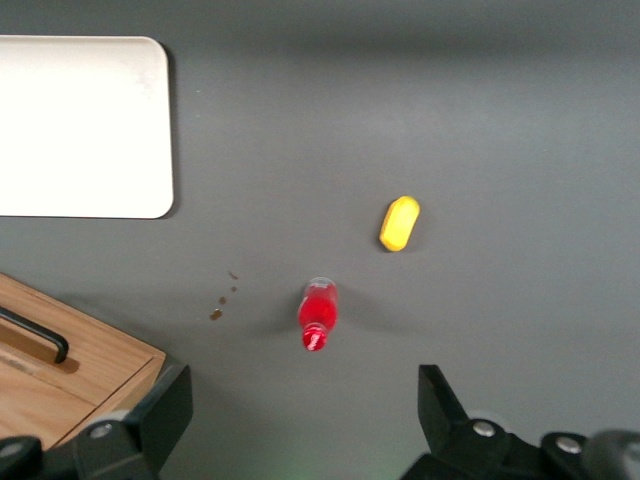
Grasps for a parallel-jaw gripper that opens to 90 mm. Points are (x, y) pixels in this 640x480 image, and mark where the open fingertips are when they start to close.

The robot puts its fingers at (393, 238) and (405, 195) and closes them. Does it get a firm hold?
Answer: No

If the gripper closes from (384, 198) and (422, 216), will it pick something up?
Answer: Yes

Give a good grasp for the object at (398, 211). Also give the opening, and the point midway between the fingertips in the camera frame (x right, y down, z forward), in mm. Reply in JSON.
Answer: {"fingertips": [[379, 215], [414, 229]], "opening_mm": 58, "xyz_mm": [110, -28, 589]}

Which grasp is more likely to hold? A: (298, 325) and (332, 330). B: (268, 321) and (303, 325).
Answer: A

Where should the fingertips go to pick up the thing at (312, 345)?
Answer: [[294, 327], [335, 332]]

